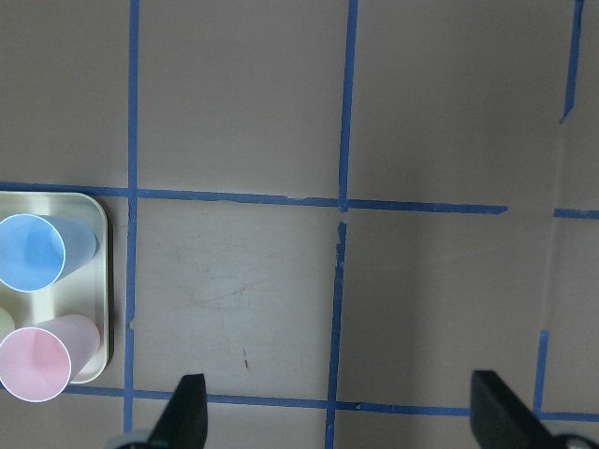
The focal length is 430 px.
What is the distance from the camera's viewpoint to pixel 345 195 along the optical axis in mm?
488

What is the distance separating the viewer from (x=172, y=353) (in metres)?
0.508

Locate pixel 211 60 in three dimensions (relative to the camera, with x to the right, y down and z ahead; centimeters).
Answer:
(-10.0, -18.3, 47.8)

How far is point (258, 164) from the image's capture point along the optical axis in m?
0.487

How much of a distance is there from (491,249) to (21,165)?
54.2 centimetres

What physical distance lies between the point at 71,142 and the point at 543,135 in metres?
0.526

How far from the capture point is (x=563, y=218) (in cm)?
48.6

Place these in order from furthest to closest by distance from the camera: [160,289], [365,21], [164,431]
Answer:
[160,289] → [365,21] → [164,431]

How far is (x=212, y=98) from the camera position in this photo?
0.482 metres

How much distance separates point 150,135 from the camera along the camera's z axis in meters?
0.487

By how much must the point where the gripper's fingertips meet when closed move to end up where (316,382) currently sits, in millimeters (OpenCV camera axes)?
(5, 125, 348)

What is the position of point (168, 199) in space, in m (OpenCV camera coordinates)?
(-0.151, -0.030, 0.493)

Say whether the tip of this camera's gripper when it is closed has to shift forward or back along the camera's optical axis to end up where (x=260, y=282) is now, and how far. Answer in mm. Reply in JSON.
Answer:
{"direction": "forward", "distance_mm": 338}

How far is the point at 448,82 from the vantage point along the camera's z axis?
0.475 metres

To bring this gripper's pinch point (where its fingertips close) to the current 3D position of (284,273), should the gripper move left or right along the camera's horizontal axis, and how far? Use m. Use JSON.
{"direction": "left", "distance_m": 0.032}

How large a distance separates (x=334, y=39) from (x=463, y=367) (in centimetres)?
39.8

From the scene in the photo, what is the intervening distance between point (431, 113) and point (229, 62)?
230mm

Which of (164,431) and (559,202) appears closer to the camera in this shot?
(164,431)

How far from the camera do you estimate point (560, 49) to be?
0.470 m

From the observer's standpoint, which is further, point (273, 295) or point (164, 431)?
point (273, 295)

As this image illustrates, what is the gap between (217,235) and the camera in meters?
0.495

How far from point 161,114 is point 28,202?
0.184 meters

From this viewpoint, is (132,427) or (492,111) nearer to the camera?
(492,111)

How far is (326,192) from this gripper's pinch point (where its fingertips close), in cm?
34.2

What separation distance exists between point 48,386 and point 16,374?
3.4 cm

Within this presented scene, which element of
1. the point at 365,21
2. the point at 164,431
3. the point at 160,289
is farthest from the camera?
the point at 160,289

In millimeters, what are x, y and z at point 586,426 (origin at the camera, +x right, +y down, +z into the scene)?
(335, 235, 507)
